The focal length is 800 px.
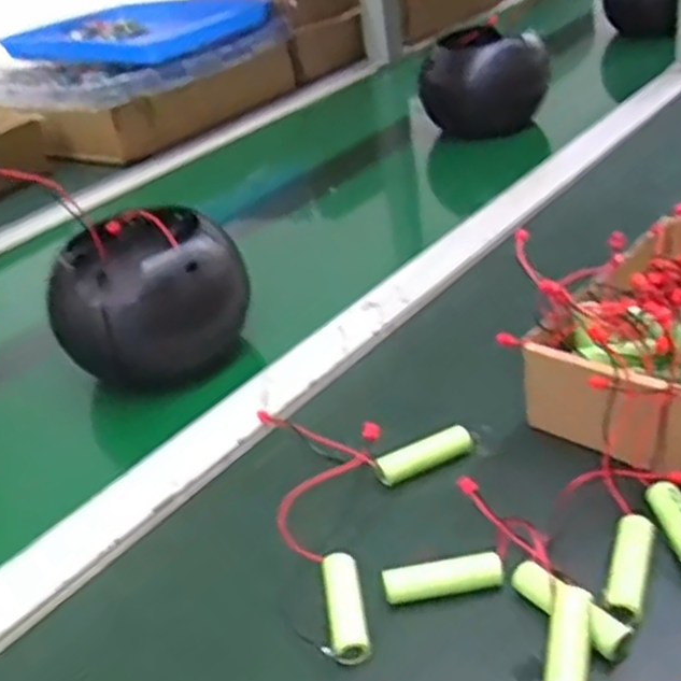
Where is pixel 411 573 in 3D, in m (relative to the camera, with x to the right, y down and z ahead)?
(0.031, 0.101, 0.345)

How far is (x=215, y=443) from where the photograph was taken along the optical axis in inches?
18.25

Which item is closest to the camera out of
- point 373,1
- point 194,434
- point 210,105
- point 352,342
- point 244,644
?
point 244,644

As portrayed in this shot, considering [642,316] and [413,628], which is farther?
[642,316]

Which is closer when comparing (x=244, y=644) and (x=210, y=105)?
(x=244, y=644)

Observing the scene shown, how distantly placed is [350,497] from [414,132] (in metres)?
0.905

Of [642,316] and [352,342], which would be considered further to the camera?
[352,342]

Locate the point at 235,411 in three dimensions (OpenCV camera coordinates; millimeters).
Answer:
(-64, 44, 487)

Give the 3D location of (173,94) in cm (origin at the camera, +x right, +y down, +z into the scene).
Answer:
(-19.7, -28.9, 95.5)

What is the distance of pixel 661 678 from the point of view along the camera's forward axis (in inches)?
12.05

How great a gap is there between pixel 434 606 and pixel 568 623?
0.194 ft

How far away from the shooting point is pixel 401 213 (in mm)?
1255

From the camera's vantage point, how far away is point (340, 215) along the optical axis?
3.958 feet

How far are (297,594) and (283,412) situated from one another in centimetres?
15.0

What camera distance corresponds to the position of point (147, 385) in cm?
52.6

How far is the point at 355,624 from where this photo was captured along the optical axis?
1.083ft

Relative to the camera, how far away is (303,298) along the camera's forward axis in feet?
3.959

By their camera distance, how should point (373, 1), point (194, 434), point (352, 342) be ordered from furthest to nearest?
1. point (373, 1)
2. point (352, 342)
3. point (194, 434)

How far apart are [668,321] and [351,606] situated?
207mm

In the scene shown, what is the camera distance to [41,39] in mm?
1108

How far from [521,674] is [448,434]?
5.47 inches

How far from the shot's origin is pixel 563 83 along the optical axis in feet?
4.995
